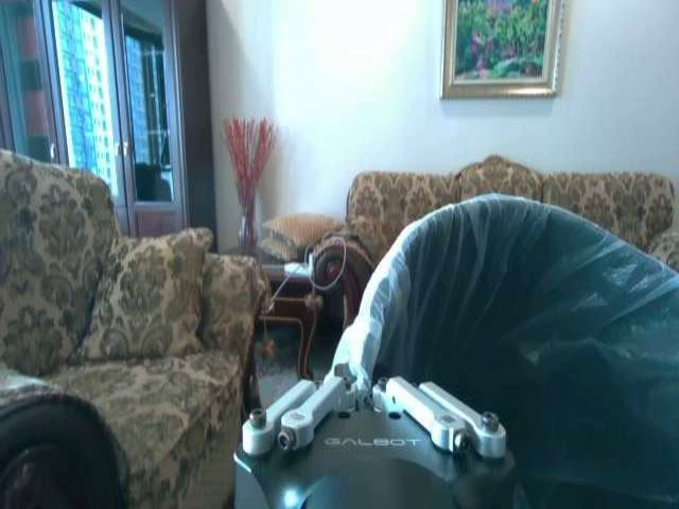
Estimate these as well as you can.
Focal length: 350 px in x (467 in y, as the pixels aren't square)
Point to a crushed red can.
Not in the image.
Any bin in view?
Yes.
